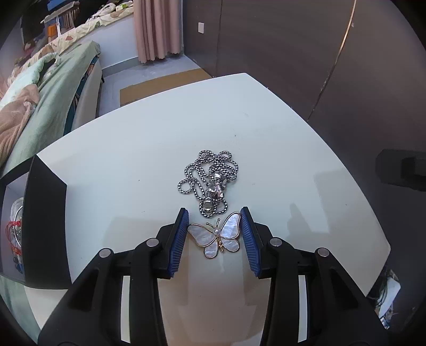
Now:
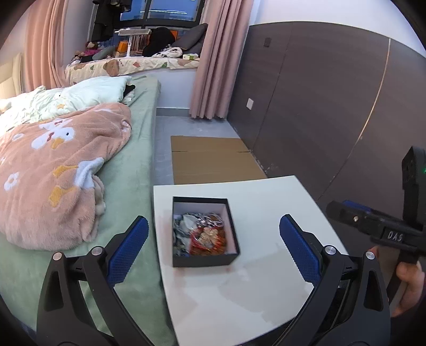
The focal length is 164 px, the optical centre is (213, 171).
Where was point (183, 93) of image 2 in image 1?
[127, 43]
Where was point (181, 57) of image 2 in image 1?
[114, 10]
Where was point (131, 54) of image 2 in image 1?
[63, 32]
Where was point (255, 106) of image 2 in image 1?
[207, 27]
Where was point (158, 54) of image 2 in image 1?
[90, 17]
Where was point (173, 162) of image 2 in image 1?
hidden
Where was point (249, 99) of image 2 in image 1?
[199, 23]
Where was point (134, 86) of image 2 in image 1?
[54, 60]
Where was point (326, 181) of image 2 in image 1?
[315, 90]
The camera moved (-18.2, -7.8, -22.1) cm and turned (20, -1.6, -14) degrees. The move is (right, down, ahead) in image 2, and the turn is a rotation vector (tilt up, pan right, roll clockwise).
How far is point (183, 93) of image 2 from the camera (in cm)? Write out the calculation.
Same point in image 1: (127, 43)
Lens distortion: too large to triangulate
Depth ≈ 162.4 cm
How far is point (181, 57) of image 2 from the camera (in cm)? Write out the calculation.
Same point in image 1: (114, 10)
Lens distortion: too large to triangulate
Depth ≈ 143.8 cm
